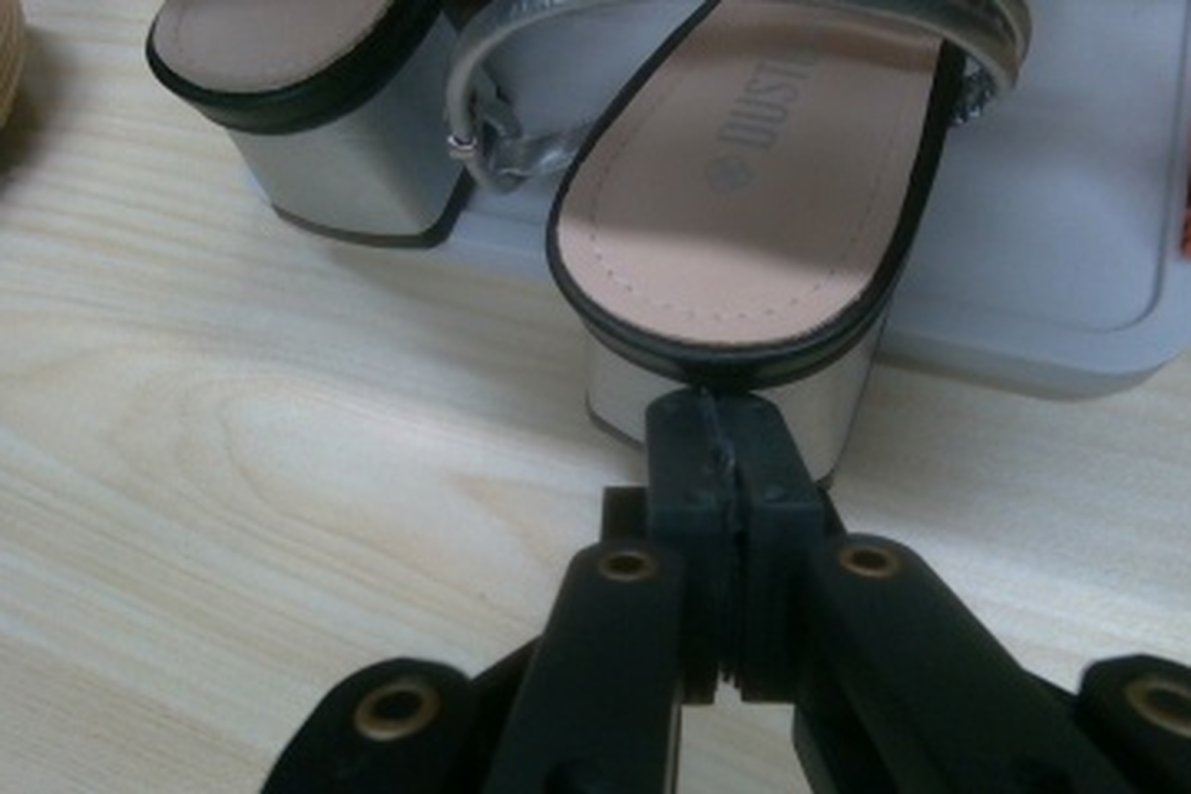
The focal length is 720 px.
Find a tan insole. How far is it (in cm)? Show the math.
Position in the image: (736, 190)
Edge pixels: (607, 131), (899, 215)
Size in the image = √((899 - 607)² + (215 - 131)²) = 304 px
Actual size ≈ 4.4 cm
Distance from the camera = focal length · actual size / size in the image = 720 · 4.4 / 304 = 10.4 cm
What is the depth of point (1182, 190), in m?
0.148
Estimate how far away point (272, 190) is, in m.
0.170
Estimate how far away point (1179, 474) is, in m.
0.140
